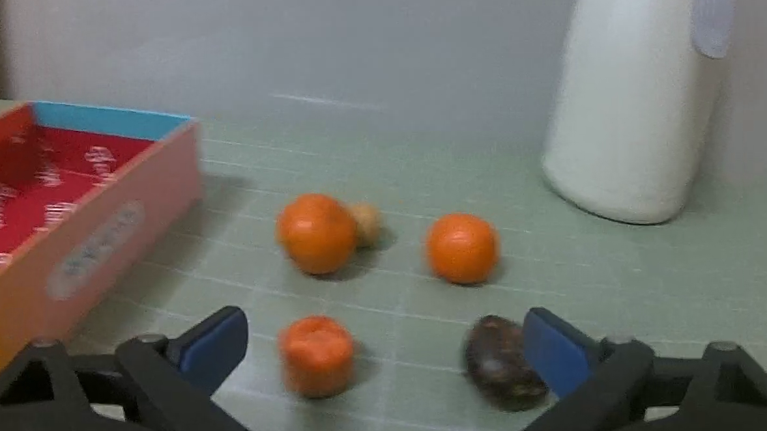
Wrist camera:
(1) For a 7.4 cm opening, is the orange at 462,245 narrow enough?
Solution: Yes
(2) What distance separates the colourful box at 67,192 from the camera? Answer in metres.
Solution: 0.295 m
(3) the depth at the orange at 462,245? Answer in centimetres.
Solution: 24.6 cm
